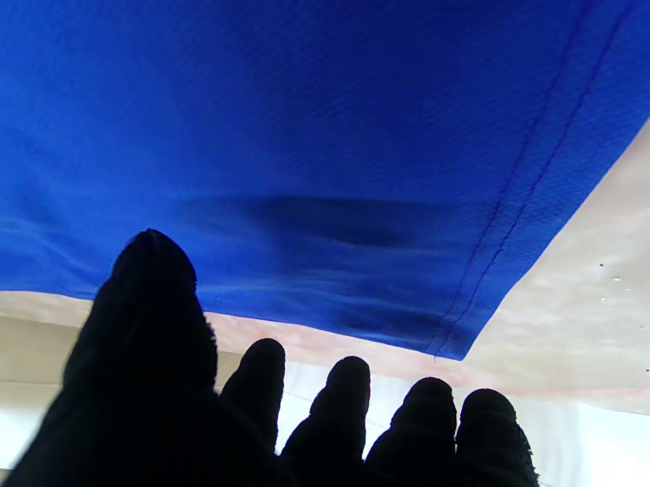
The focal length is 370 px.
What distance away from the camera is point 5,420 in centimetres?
34.4

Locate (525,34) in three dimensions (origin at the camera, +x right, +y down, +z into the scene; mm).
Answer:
(39, -41, 76)

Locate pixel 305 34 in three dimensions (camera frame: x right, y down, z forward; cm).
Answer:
(-0.4, -4.5, 8.0)

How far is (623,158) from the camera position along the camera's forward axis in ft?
0.323

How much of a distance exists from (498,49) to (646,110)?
0.036 metres

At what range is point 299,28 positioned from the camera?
80 mm

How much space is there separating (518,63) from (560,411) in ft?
1.025

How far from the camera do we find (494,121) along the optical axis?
9.1 centimetres

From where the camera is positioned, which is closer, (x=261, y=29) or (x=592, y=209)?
(x=261, y=29)

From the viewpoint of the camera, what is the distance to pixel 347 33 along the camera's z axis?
0.257 feet

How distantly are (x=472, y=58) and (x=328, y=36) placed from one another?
30 millimetres

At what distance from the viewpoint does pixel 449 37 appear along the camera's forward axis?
78mm

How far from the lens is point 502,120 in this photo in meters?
0.091

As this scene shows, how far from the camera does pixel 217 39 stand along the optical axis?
8.3cm

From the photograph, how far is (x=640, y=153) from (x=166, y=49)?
4.62 inches

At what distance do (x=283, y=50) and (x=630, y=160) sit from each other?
0.294ft

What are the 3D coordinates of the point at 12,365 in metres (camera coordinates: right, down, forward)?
(-0.346, 0.136, 0.375)

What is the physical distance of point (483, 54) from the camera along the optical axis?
0.262ft

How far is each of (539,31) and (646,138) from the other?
42 millimetres
